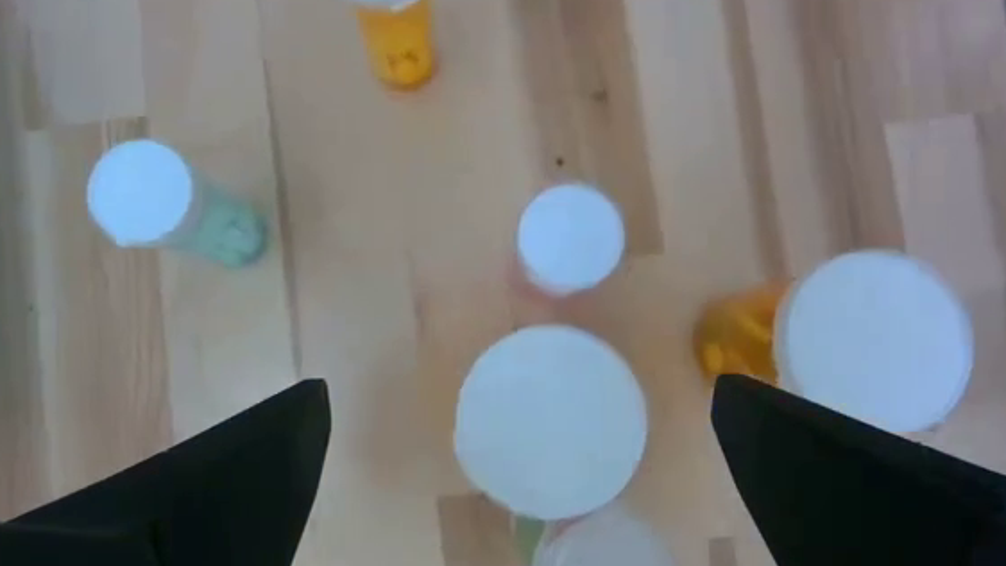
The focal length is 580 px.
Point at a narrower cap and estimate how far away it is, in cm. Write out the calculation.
Location: (570, 237)
Opposite edges: (571, 183), (571, 292)
Apparent span = 292 - 183 = 109 px
True span ≈ 2.7 cm
Distance = focal length · true span / apparent span = 580 · 2.7 / 109 = 14.4 cm
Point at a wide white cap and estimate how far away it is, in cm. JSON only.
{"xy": [554, 420], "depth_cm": 13.4}
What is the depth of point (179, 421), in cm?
20.0
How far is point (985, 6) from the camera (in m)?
0.214
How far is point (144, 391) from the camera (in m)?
0.201
